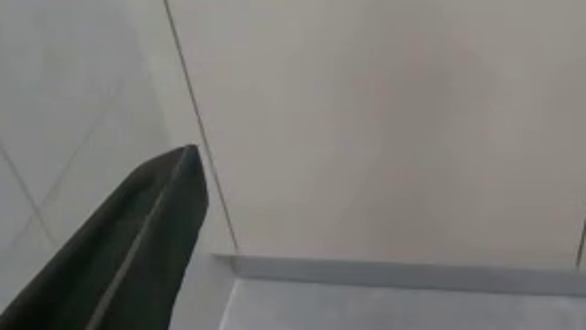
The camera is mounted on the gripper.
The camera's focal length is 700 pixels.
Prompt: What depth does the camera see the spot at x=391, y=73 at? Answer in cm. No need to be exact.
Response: 60 centimeters from the camera.

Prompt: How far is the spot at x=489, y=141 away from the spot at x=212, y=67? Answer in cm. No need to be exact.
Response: Approximately 26 centimeters.

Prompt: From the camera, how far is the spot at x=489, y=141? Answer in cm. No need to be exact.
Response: About 62 centimeters from the camera.

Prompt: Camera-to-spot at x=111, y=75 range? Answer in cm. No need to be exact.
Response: I'd say 59 centimeters.

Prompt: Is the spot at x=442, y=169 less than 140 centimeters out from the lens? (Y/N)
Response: Y

